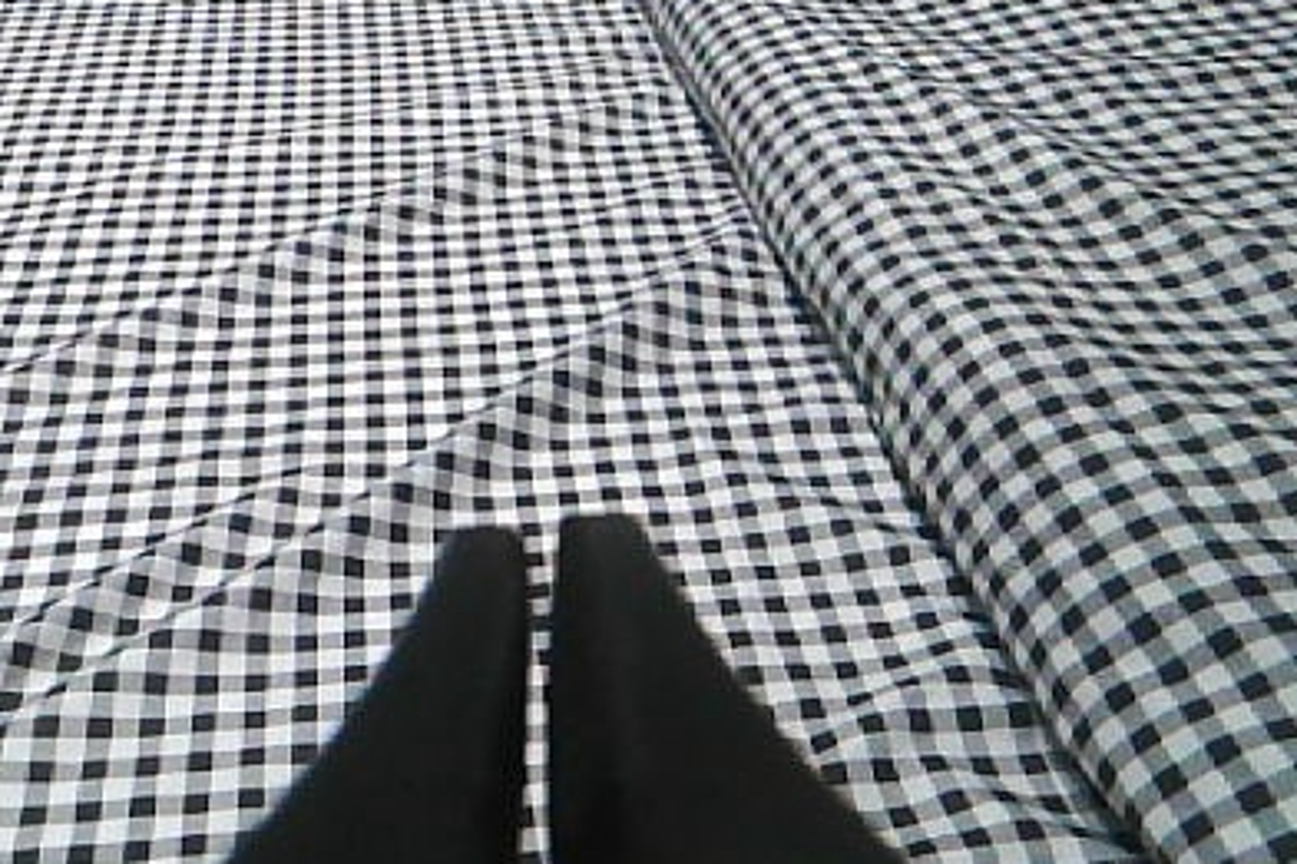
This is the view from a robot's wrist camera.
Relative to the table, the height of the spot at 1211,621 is 7.4 cm.
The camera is 51.0 cm above the table.
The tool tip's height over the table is 42.3 cm.
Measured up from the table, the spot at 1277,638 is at 7.8 cm.
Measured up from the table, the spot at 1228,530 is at 8.0 cm.
